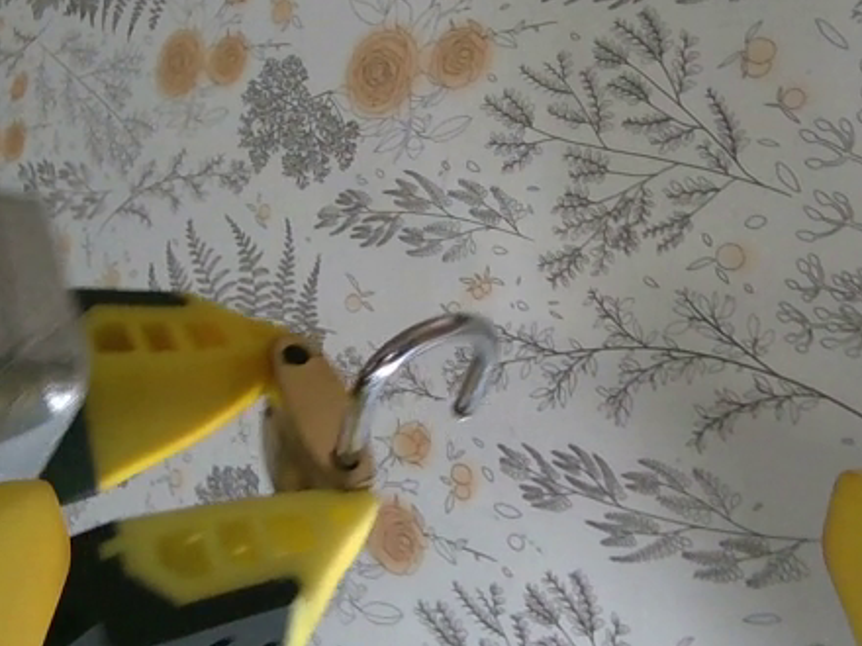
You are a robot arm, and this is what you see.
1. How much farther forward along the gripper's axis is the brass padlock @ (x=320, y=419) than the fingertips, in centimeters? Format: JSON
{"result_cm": 8.2}
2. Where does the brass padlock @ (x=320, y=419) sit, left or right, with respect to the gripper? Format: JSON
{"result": "left"}
